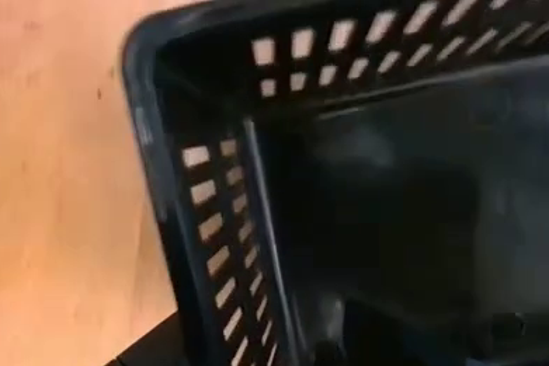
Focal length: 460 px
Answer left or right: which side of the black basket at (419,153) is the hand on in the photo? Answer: left
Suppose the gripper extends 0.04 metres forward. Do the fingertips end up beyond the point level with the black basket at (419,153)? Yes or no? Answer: yes
